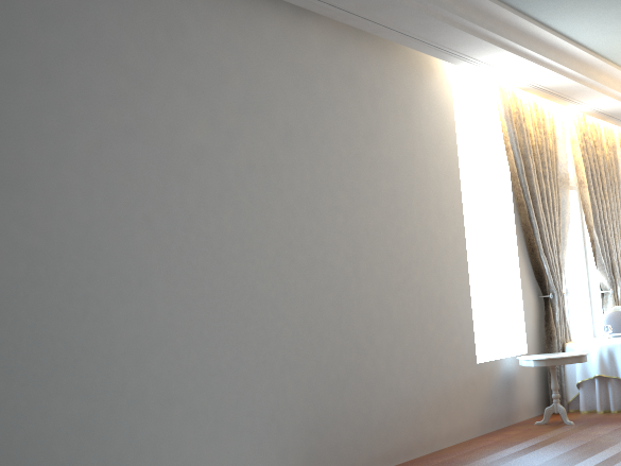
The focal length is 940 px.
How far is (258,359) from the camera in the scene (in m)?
7.45

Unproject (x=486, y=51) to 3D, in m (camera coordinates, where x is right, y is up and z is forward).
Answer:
(1.87, 1.92, 9.79)

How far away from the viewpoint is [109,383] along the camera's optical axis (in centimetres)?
626

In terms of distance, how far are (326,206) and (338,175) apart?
0.36 metres

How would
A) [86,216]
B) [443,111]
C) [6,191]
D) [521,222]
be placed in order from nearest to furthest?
[6,191] → [86,216] → [443,111] → [521,222]

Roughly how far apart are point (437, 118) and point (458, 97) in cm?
177

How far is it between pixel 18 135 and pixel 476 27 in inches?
192

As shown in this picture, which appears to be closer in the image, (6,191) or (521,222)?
(6,191)

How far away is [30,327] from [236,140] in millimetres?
2372

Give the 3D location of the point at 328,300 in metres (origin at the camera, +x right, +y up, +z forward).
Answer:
(0.16, -0.59, 8.27)

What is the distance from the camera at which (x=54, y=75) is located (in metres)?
6.15

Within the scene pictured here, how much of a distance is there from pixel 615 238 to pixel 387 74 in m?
6.14

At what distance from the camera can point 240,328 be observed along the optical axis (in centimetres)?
731

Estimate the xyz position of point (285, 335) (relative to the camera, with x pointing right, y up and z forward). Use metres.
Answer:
(-0.20, -0.83, 7.73)

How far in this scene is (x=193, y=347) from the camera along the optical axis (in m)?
6.89

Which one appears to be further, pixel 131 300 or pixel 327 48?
pixel 327 48

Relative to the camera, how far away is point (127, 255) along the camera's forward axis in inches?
255

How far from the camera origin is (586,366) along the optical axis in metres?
11.3

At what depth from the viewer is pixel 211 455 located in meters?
6.93

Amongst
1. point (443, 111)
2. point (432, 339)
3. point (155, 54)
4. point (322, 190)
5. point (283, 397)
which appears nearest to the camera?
point (155, 54)

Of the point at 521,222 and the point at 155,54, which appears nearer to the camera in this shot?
the point at 155,54

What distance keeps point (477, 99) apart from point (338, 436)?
5478mm

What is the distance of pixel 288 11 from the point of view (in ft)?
27.1
